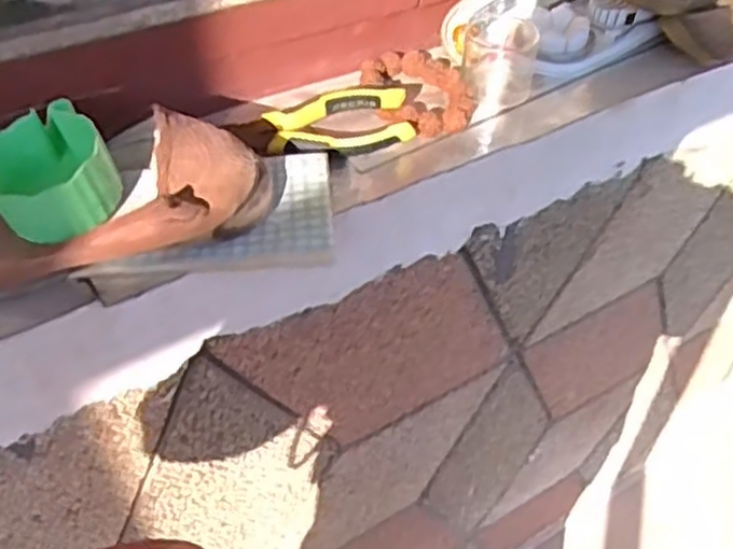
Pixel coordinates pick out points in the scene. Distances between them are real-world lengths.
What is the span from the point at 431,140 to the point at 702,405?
4.073ft

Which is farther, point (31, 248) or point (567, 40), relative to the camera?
point (567, 40)

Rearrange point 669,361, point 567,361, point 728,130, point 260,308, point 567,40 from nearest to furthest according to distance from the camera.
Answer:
point 260,308 → point 567,40 → point 728,130 → point 567,361 → point 669,361

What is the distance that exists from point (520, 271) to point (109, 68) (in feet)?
1.316

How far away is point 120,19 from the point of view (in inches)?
21.42

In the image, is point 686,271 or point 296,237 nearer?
point 296,237

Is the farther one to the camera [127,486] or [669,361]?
[669,361]

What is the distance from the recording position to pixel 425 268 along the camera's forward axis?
65.9 cm

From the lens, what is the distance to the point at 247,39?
599 millimetres

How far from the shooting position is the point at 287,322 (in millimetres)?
611

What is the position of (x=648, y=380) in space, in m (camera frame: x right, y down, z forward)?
(0.427, 0.161, 1.189)

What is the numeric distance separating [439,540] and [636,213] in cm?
57.3

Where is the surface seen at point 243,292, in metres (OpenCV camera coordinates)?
(-0.086, 0.012, 0.559)

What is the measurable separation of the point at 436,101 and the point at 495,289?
197mm

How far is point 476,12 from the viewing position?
2.227 feet

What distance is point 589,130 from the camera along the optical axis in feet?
2.181

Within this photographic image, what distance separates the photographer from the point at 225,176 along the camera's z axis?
1.655ft

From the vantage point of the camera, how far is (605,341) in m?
0.994

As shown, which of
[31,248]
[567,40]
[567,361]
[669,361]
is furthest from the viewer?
[669,361]

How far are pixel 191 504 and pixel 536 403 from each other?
470 millimetres

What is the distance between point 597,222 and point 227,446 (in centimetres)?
40.3

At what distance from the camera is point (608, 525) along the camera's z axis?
1.410 meters

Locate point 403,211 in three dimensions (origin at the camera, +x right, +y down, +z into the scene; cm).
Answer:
(2.8, -4.7, 59.5)
